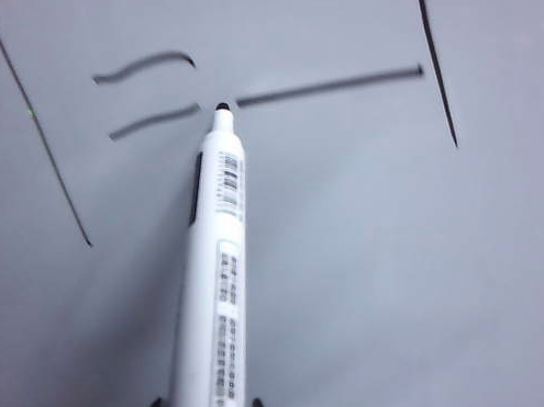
Q1. Find the depth of the slim white-banded marker pen near (215,283).
A1. 10.4cm.

Q2. Find the depth of the spot at (243,177).
A2. 13.0cm.

Q3. Find the depth of the spot at (387,251).
A3. 19.1cm.

Q4. Find the depth of the spot at (313,116).
A4. 17.0cm.

Q5. Find the depth of the spot at (126,253).
A5. 22.3cm.

Q6. Find the depth of the spot at (103,325).
A6. 25.2cm.

Q7. How far does the camera sit from the spot at (441,52)?
A7. 15.1cm.

Q8. How far does the spot at (458,340) lie from the point of view of this shot?
A8. 20.6cm.

